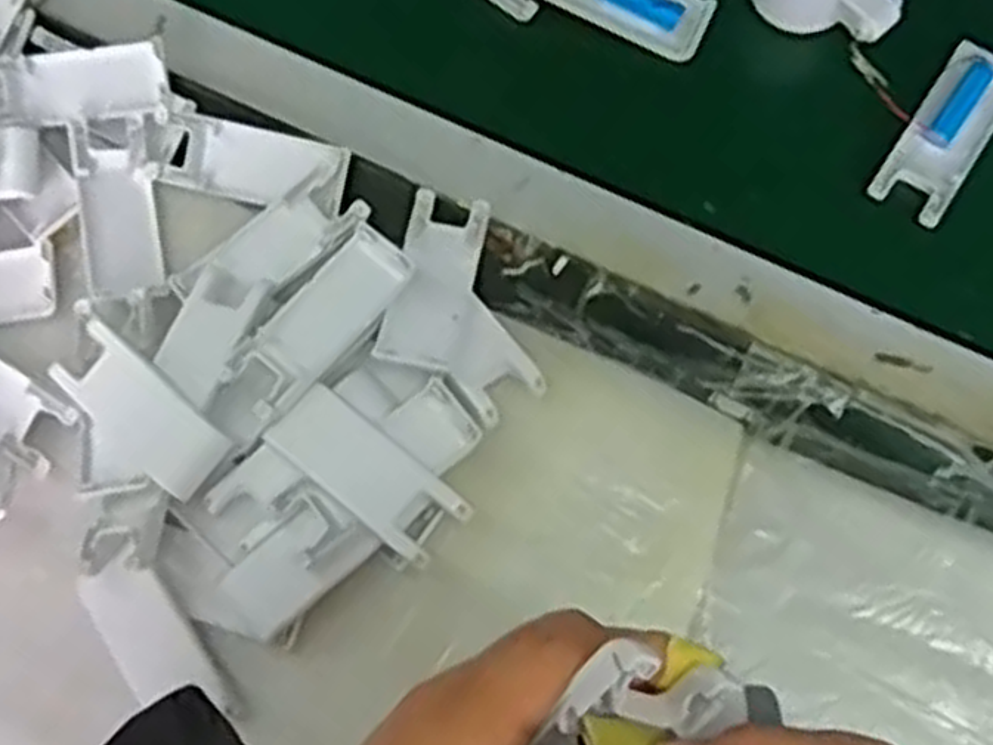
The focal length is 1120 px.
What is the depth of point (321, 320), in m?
0.544
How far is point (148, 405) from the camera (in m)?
0.544
